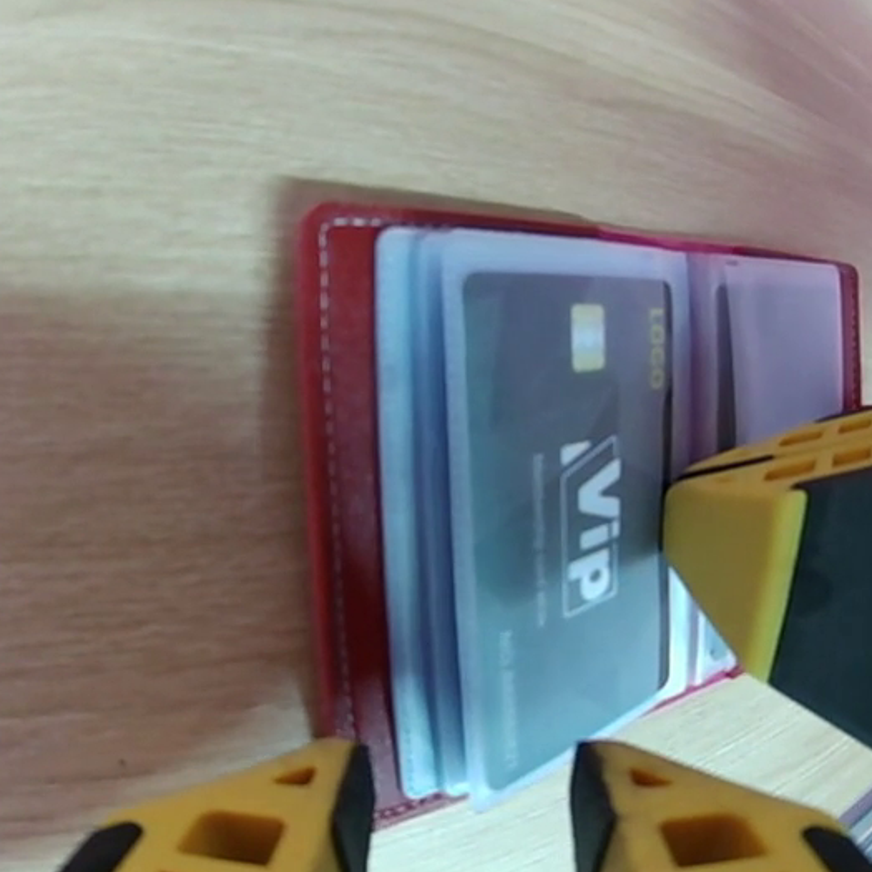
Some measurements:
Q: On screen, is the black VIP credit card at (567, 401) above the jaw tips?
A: Yes.
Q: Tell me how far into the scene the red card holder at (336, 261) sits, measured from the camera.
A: 10.1 cm.
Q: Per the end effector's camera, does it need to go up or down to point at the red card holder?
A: Up.
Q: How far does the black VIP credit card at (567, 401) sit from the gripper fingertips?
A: 6.0 cm.
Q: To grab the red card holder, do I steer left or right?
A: Left.
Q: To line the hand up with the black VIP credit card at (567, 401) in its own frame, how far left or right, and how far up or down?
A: 1.5 cm right; 3.5 cm up.
